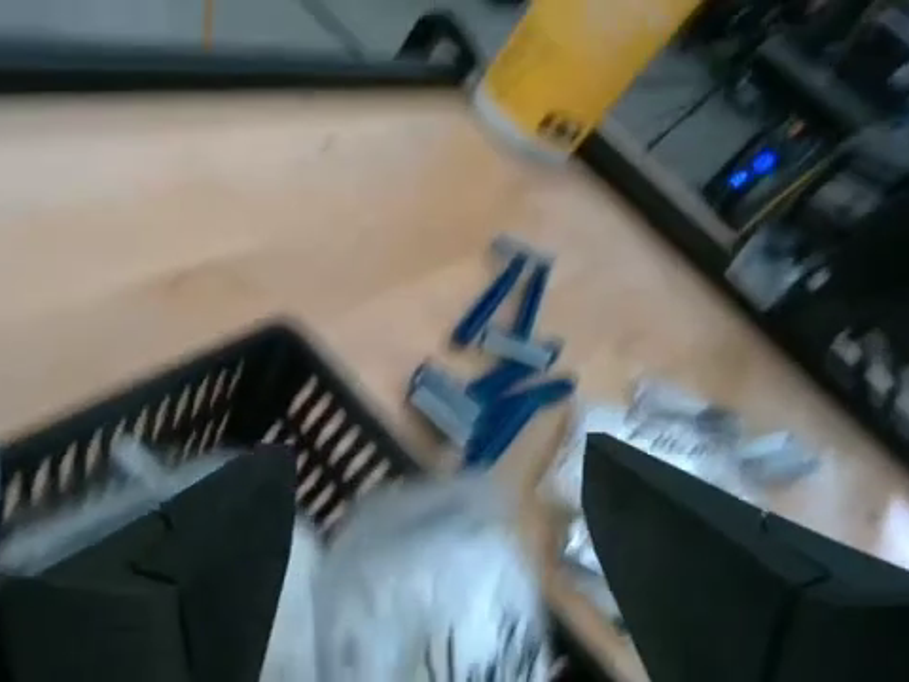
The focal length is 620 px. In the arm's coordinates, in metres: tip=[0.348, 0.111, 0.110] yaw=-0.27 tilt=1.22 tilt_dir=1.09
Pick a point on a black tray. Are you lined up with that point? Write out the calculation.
Black tray: pixel (258, 391)
Spot straight below the gripper: (301, 583)
Error right in the picture ≈ -0.015 m
Error up in the picture ≈ 0.068 m
Picture right, in the arm's axes = (cos(yaw), sin(yaw)) = (cos(-0.27), sin(-0.27)) = (0.964, -0.267)
Picture up, in the arm's axes = (-sin(yaw), cos(yaw)) = (0.267, 0.964)
Move = error right × picture right + error up × picture up = -0.015 × (0.964, -0.267) + 0.068 × (0.267, 0.964) = (0.004, 0.070) m
Goal = tip + move = (0.348, 0.111) + (0.004, 0.070) = (0.352, 0.181) m
Length of the move = √(0.004² + 0.070²) = 0.070 m
Lined up (within 0.02 m)? 0.070 ≥ 0.02, so no
